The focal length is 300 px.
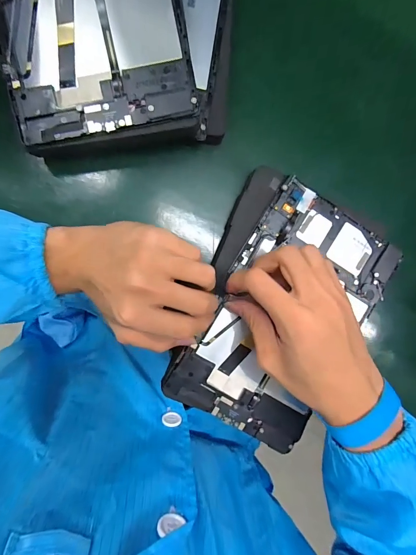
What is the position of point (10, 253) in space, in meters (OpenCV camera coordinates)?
(-0.149, -0.018, 0.224)

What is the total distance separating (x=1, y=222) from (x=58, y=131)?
8.8cm

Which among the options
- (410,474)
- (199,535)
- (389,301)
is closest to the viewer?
(199,535)

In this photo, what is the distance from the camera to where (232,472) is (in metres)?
0.304

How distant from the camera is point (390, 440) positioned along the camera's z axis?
0.231 meters

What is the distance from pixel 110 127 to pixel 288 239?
0.188 metres

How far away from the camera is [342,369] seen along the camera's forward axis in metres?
0.225

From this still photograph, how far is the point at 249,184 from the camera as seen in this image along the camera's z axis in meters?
0.294

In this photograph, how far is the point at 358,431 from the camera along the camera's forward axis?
9.03 inches

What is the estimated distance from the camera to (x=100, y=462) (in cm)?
21.8

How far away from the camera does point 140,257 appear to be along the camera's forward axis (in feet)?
0.709

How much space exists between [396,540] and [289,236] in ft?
0.863

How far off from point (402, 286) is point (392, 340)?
71mm

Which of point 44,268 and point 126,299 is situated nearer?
point 126,299

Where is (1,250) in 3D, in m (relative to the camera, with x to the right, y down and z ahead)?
(-0.154, -0.020, 0.222)

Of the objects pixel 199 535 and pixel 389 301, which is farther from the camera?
pixel 389 301

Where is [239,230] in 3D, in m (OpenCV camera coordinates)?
(0.031, -0.047, 0.292)

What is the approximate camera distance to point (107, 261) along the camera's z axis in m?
0.227

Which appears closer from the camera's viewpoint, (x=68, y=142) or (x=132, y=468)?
(x=132, y=468)

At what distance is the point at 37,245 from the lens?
0.781 feet

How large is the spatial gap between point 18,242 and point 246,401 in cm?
24.7

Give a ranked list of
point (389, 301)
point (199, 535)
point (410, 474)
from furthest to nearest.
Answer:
point (389, 301)
point (410, 474)
point (199, 535)

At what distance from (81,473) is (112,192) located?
238 mm
